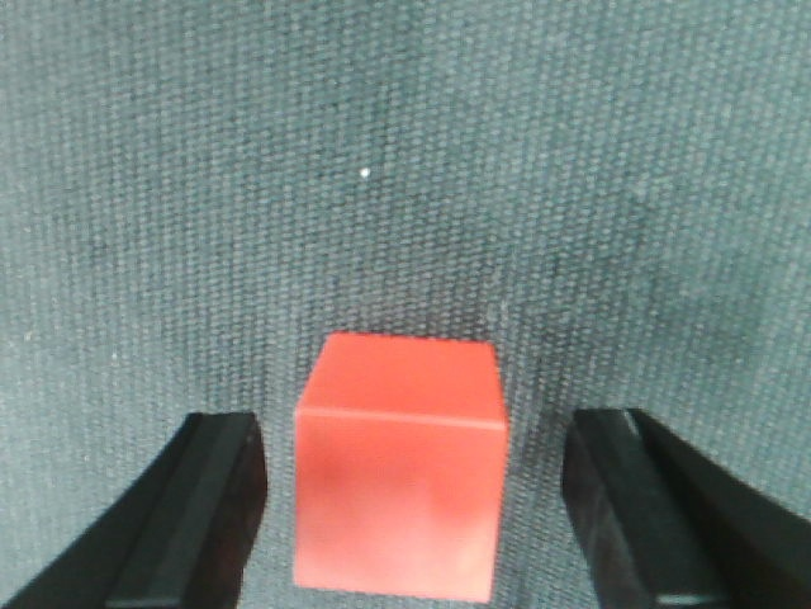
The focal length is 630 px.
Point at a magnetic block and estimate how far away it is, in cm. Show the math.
Pixel: (402, 468)
Endpoints: (296, 458), (504, 474)
Size in the image = √((504 - 296)² + (474 - 458)²) = 209 px
Physical size ≈ 3.3 cm
Distance from the camera = focal length × physical size / size in the image = 630 × 3.3 / 209 = 9.9 cm
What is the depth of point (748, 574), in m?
0.07
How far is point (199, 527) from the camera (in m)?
0.08
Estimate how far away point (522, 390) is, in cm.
12.7
